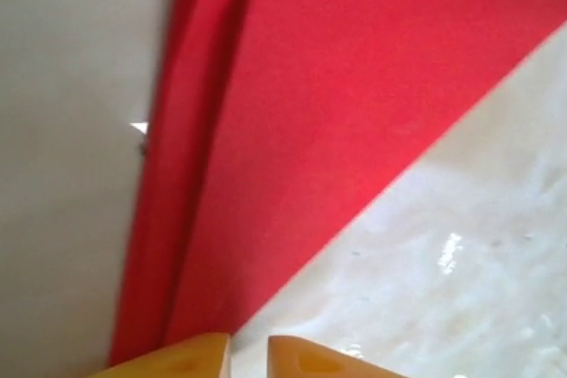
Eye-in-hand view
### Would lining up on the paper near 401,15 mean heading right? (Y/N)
Y

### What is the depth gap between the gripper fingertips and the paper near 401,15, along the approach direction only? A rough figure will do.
0.02 metres

